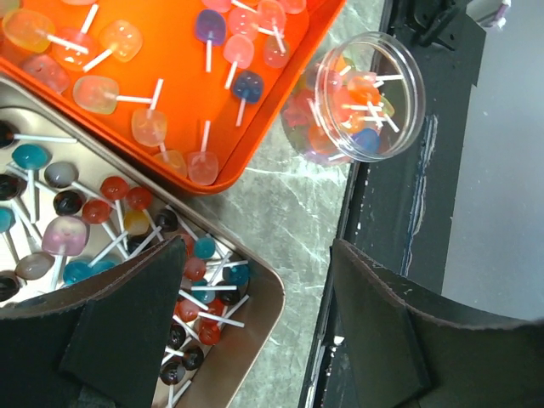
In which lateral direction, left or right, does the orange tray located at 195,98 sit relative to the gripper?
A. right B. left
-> B.
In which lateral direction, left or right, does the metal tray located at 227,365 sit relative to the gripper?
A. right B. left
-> B.
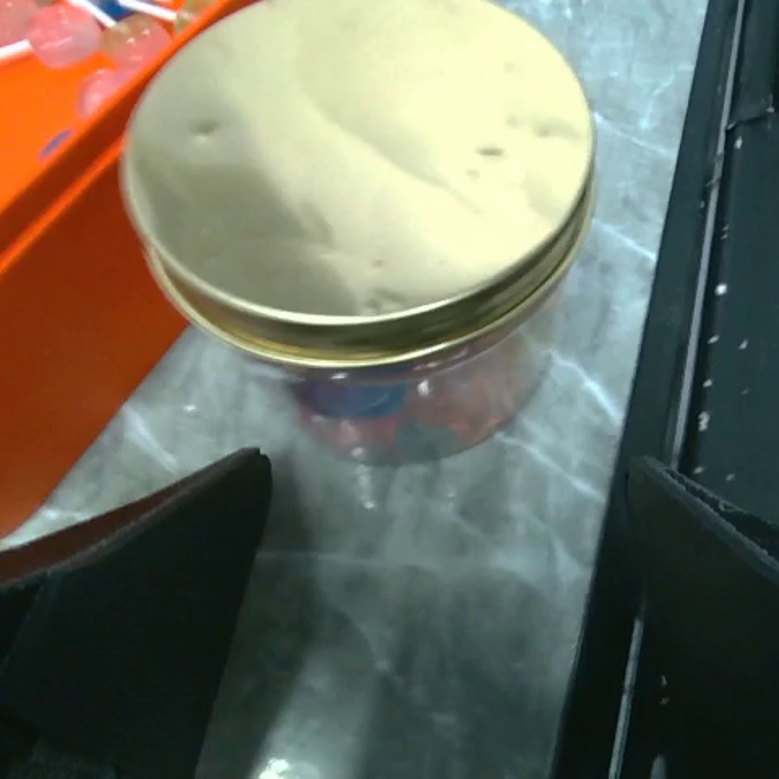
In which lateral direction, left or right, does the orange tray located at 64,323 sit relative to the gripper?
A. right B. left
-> B.
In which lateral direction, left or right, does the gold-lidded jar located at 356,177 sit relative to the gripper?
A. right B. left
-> B.
